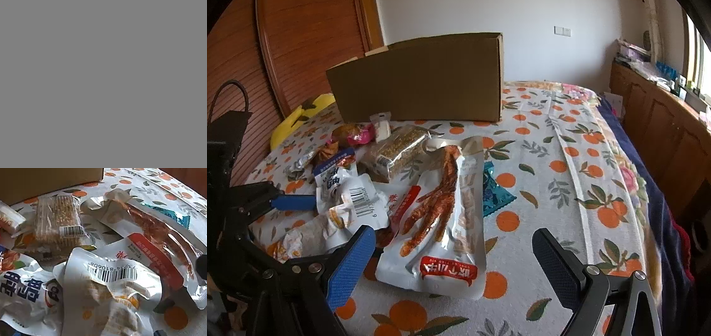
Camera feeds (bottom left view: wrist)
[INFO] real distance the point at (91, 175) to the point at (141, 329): 9.7 in.
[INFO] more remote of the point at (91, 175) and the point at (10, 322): The point at (91, 175).
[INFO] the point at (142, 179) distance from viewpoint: 12.4 in.
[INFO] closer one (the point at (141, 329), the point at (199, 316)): The point at (141, 329).
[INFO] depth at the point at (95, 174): 10.8 in.
